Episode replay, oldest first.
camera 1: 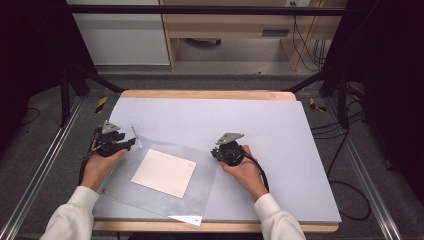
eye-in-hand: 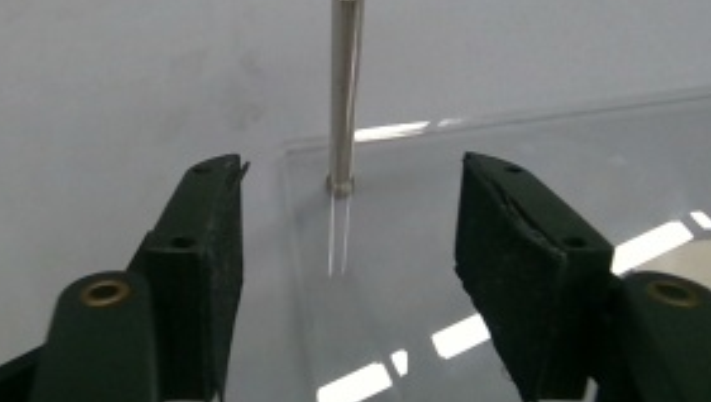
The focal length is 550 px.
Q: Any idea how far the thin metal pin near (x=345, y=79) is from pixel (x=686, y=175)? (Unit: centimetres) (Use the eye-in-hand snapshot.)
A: 10.8cm
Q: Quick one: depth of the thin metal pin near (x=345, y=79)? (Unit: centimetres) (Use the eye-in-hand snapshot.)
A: 11.4cm
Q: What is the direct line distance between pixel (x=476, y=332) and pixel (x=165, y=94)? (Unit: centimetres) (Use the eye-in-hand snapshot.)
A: 11.6cm
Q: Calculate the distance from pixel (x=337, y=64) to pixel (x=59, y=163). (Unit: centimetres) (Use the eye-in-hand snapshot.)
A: 9.9cm
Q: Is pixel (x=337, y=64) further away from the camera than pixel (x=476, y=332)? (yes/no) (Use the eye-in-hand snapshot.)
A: no
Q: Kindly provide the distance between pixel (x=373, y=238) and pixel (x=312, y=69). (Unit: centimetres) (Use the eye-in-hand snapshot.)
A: 6.3cm
